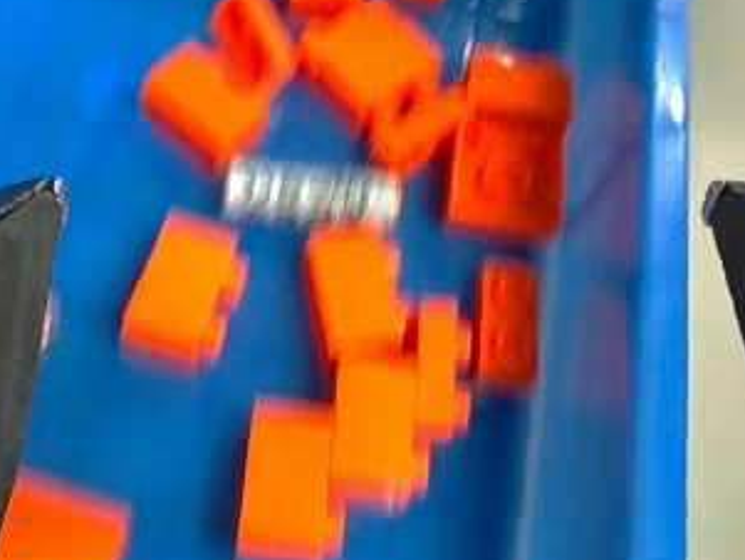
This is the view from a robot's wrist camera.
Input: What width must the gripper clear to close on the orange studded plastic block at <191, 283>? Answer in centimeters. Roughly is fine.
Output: It measures about 2 centimeters.
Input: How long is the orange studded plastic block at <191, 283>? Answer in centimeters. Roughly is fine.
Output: around 3 centimeters
